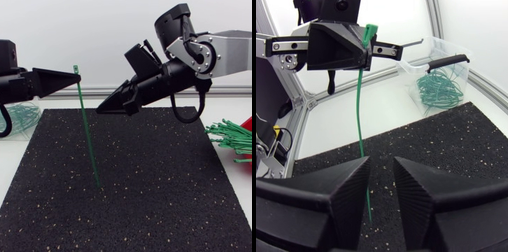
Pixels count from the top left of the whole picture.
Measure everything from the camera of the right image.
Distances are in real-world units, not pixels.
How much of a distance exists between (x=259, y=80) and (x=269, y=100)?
29.3 cm

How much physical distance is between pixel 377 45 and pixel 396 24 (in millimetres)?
548

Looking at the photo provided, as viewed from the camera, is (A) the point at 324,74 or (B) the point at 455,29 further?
(A) the point at 324,74

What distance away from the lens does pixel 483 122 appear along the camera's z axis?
1.209 feet

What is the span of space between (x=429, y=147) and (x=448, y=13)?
0.57 metres

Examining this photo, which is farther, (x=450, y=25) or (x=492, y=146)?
(x=450, y=25)

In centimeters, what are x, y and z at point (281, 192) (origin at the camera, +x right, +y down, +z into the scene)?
(-2.9, 2.0, 3.7)

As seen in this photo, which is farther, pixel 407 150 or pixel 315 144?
pixel 315 144

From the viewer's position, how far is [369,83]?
72.3cm

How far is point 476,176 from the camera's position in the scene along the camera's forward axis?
10.88 inches

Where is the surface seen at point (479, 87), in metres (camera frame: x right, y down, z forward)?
(0.349, -0.132, 0.480)

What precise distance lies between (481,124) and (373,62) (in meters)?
0.54

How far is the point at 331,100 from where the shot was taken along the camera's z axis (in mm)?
707

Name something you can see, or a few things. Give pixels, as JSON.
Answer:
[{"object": "tie", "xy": [358, 105]}, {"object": "bin", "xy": [441, 70]}]

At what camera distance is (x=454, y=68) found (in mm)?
382

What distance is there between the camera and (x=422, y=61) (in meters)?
0.70

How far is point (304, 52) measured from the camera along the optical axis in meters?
0.14

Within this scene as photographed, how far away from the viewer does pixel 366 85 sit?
2.369 ft
